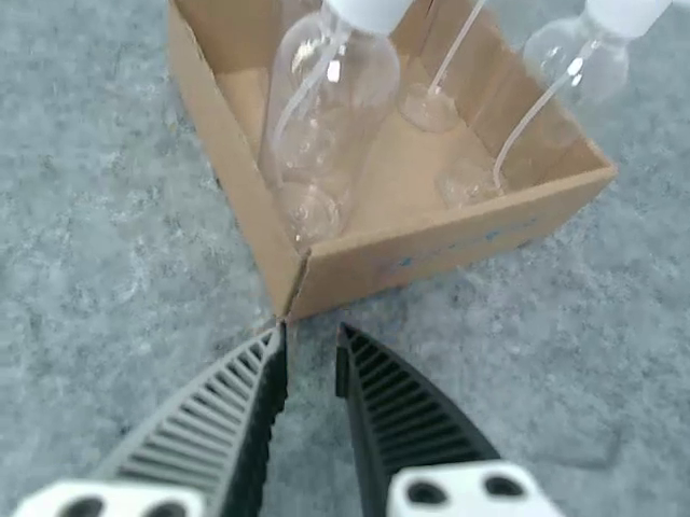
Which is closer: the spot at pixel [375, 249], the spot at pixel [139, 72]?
the spot at pixel [375, 249]

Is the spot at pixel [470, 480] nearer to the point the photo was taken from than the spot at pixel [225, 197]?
yes

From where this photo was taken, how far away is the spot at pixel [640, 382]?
0.202 m

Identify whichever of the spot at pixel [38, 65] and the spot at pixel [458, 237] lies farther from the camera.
the spot at pixel [38, 65]

